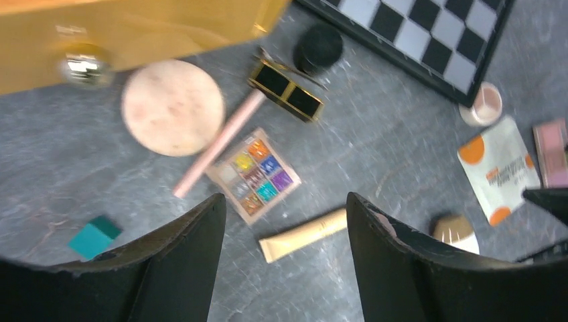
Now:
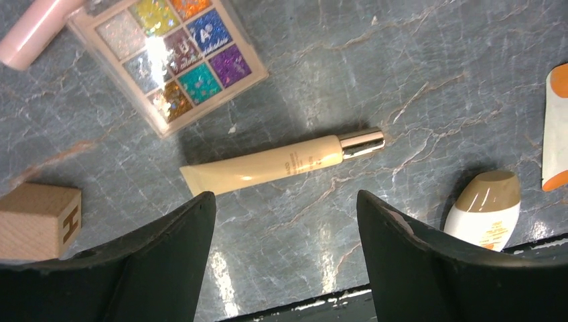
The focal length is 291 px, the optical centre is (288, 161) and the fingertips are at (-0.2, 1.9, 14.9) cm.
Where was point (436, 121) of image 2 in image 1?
[401, 191]
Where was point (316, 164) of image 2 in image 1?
[337, 227]
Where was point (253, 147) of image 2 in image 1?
[297, 223]
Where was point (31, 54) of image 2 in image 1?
[187, 190]
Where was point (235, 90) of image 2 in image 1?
[285, 192]
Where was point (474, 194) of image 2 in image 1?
[441, 233]
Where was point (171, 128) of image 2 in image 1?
[252, 219]
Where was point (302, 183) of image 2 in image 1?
[330, 242]
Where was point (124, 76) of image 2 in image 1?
[229, 194]
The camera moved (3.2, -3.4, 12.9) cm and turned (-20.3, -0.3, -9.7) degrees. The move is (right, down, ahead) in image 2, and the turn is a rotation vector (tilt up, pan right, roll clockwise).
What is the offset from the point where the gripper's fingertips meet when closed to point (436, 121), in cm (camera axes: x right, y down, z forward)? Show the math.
Same point in image 1: (401, 191)
Lens distortion: small
Without the rotation = (401, 191) rotated by (20.3, 0.3, 9.7) degrees = (407, 106)
Disparity in x = 407 - 436 = -29 px
Pixels from centre = 407 - 288 = 119 px
Depth = (focal length * move right - pixels from centre * move ahead) / disparity = (291 * 3.2 - 119 * 12.9) / (-29) = (931.2 - 1535.1) / (-29) = -603.9 / (-29) = 20.8 cm
Right of the camera = (x - centre x) * depth / focal length = (436 - 288) * 20.8 / 291 = 10.6 cm
Down from the camera = (y - centre y) * depth / focal length = (121 - 161) * 20.8 / 291 = -2.9 cm
From the fingertips = (right, down, depth) - fingertips = (10.6, -2.9, 20.8) - (-0.2, 1.9, 14.9) = (10.8, -4.8, 5.9) cm
Between the fingers? no
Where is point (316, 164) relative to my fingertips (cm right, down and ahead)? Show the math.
Same point in image 1: (337, 227)
Lens distortion: small
Without the rotation = (337, 227) rotated by (20.3, 0.3, 9.7) degrees = (335, 130)
Disparity in y = 130 - 164 = -34 px
Pixels from centre = 130 - 161 = -31 px
Depth = (focal length * move down - pixels from centre * move ahead) / disparity = (291 * (-3.4) - (-31) * 12.9) / (-34) = (-989.4 - (-399.9)) / (-34) = -589.5 / (-34) = 17.3 cm
Right of the camera = (x - centre x) * depth / focal length = (316 - 288) * 17.3 / 291 = 1.7 cm
Down from the camera = (y - centre y) * depth / focal length = (164 - 161) * 17.3 / 291 = 0.2 cm
From the fingertips = (right, down, depth) - fingertips = (1.7, 0.2, 17.3) - (-0.2, 1.9, 14.9) = (1.9, -1.7, 2.4) cm
Between the fingers? no
